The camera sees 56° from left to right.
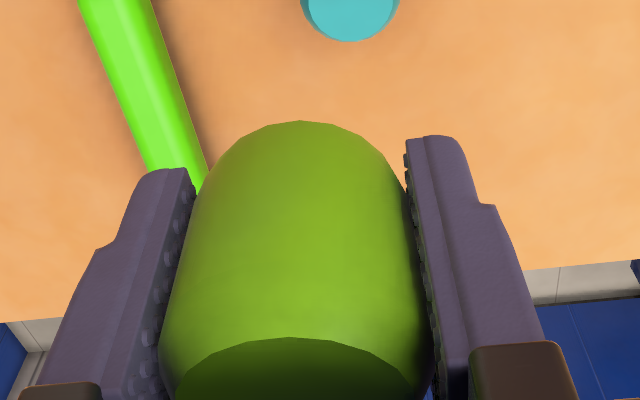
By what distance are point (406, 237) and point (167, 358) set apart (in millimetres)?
43

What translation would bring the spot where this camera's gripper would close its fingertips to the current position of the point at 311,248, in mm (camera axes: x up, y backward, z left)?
(-2, 46, -1)

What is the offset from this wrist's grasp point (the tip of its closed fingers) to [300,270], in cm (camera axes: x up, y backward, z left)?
(-0.5, 4.9, 0.0)

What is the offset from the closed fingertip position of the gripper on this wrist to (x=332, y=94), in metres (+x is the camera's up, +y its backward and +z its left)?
(0.064, -0.207, -0.009)

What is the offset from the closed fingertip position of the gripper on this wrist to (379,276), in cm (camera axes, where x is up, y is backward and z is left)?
(-0.6, 4.5, -1.1)

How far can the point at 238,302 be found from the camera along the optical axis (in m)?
0.08

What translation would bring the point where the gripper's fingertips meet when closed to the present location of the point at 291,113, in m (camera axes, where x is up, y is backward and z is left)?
(0.054, -0.215, 0.014)

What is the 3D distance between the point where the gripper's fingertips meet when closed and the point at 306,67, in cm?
21.1

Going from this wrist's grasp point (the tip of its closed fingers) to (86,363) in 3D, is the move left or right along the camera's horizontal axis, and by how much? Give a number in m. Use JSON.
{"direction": "left", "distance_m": 0.031}

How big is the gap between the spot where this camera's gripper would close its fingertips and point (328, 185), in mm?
35

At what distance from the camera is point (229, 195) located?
0.10m

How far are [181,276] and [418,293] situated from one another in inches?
1.46

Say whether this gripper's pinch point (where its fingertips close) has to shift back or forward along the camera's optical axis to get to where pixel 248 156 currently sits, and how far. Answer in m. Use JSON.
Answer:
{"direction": "back", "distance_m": 0.025}

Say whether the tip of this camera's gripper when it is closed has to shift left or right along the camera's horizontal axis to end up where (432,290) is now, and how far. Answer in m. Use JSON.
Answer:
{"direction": "right", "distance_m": 0.019}

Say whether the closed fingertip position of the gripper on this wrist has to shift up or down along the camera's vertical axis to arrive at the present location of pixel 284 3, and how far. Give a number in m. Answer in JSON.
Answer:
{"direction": "up", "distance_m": 0.104}

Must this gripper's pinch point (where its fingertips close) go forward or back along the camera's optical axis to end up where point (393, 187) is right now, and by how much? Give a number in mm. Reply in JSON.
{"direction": "back", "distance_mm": 23}

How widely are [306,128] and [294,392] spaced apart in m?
0.05

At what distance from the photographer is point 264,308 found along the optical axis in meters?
0.08

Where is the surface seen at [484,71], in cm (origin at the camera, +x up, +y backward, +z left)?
(7.0, -32.8, -9.0)

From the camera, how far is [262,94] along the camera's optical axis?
33.8cm
